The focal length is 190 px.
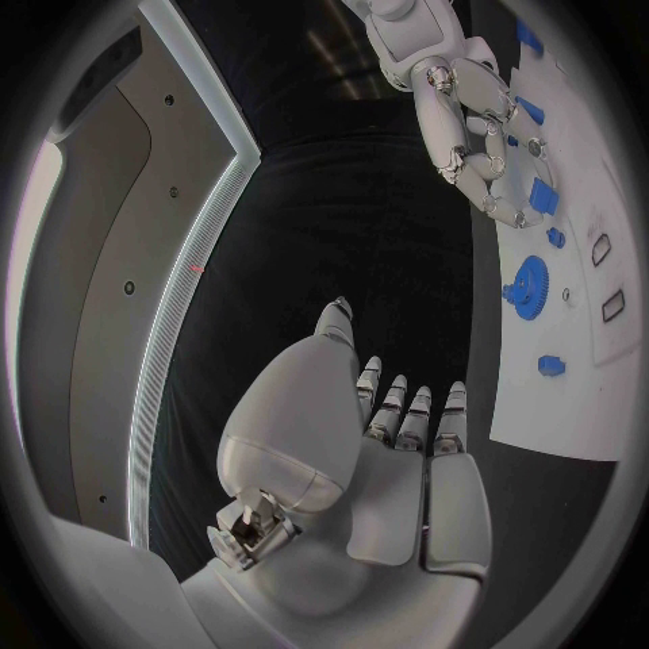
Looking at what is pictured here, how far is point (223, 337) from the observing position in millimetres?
903

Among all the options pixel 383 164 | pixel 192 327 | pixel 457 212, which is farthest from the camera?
pixel 192 327

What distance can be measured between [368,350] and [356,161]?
0.927 metres

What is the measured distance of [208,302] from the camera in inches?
40.76

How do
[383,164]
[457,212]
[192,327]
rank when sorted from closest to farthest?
[457,212]
[383,164]
[192,327]

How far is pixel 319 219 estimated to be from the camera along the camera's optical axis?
35.18 inches

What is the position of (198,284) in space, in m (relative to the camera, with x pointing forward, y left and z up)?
(1.146, 0.959, 0.241)

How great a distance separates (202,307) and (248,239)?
473mm

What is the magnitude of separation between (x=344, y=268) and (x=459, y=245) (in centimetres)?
50.1

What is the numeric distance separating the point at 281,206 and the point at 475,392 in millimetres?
1181

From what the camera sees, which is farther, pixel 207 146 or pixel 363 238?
pixel 207 146

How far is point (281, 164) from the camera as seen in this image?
121.4 centimetres

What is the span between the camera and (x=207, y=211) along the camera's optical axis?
1.127 meters

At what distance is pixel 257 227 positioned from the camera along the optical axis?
41.67 inches

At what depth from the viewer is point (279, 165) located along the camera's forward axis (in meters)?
1.220

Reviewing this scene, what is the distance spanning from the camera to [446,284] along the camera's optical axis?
1.977ft

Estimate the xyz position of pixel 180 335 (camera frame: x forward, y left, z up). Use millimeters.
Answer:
(1072, 1062, -62)

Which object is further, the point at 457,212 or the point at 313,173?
the point at 313,173

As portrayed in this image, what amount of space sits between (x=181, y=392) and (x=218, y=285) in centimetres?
60.8

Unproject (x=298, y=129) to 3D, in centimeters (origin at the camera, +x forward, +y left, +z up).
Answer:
(114.9, 23.8, 127.0)

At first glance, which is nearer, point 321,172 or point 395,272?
point 395,272

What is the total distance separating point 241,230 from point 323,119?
90.1cm

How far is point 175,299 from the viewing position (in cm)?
103.9
